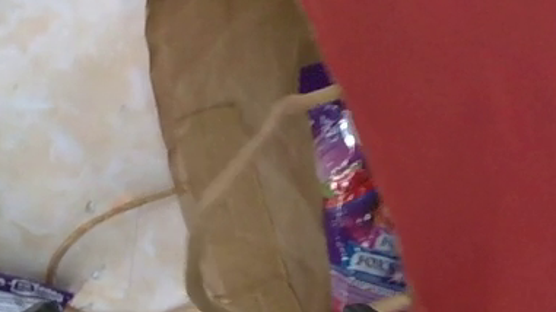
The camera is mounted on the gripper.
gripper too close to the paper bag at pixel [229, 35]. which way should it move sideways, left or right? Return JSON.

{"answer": "left"}

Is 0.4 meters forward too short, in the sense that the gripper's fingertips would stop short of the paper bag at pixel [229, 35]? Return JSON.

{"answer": false}

